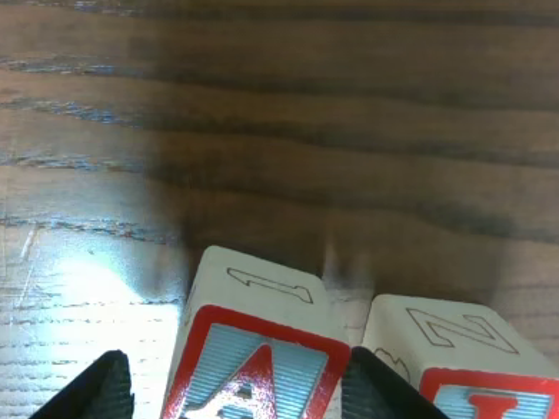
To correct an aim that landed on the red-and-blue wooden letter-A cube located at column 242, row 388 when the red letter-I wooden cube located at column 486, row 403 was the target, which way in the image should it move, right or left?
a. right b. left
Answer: a
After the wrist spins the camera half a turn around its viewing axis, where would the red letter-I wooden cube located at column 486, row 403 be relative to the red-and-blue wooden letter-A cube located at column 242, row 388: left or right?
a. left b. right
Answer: a
